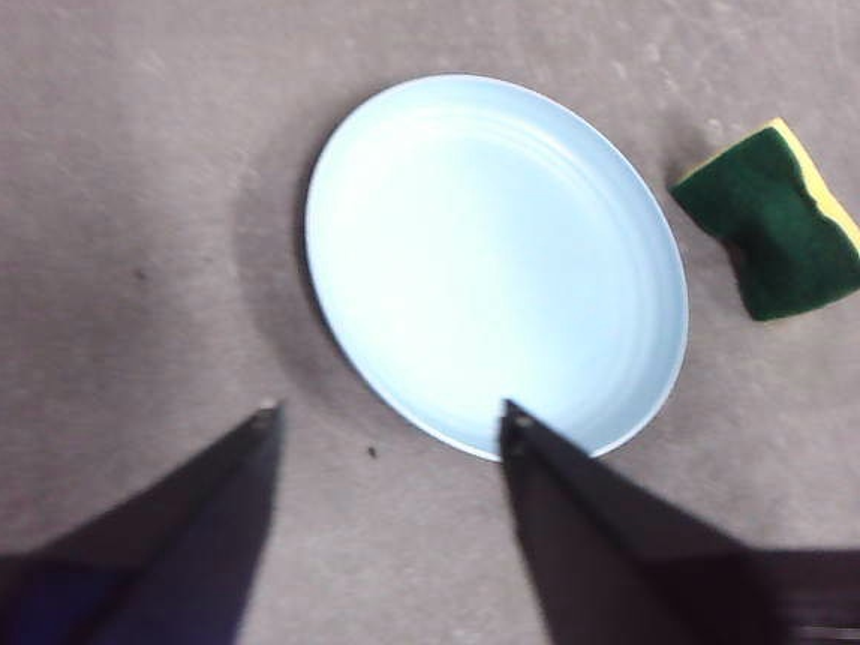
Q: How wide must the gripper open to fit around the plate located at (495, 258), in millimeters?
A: 201 mm
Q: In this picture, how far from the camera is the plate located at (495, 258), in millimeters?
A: 349 mm
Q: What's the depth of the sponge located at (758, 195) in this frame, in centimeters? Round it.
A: 39 cm
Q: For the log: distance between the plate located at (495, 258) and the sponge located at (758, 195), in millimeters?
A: 162 mm
